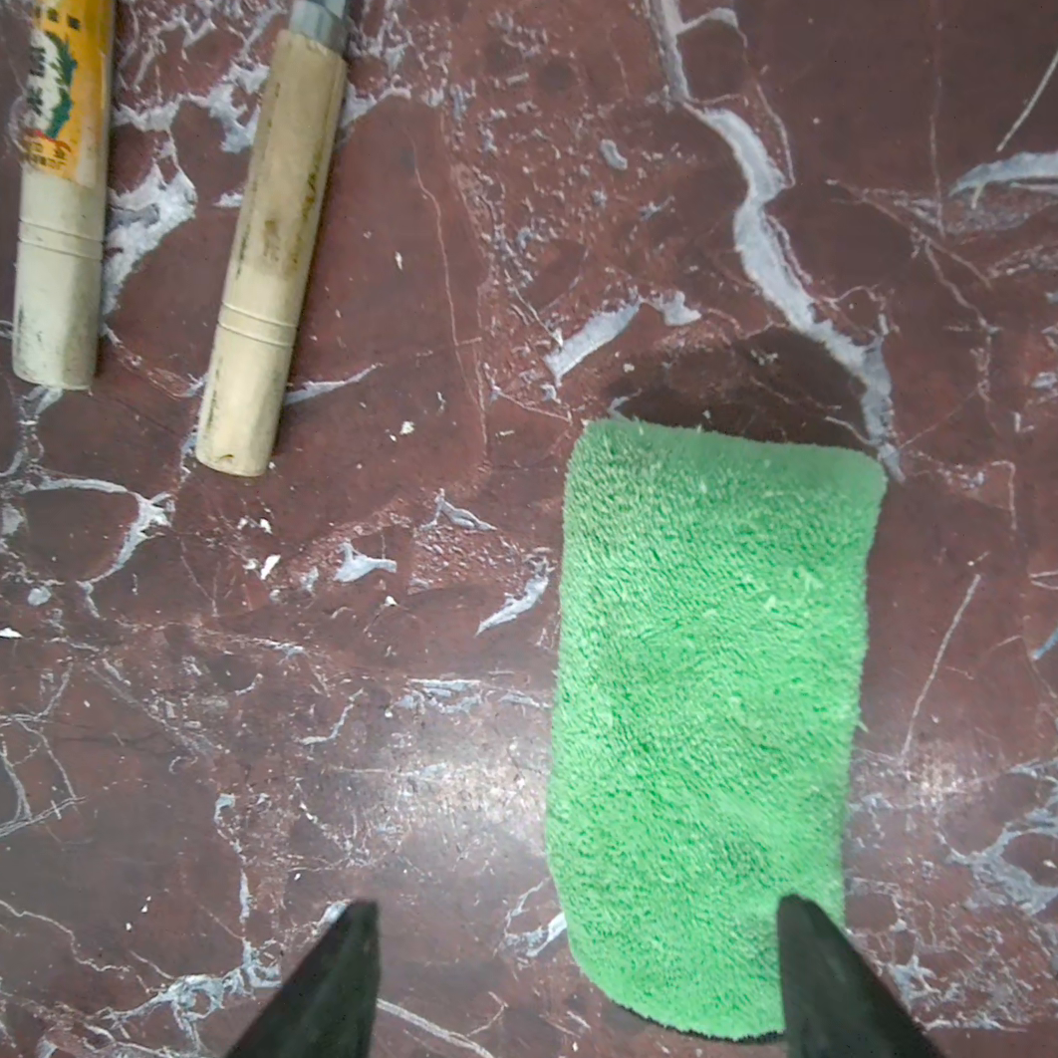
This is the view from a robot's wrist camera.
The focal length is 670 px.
Is the width of the green rolled rag above 0.2 meters? True or false?
false
What's the physical length of the green rolled rag, in m? Leave out the unit.
0.159
So how far away from us is the green rolled rag in this picture, in m? Leave out the unit.
0.167
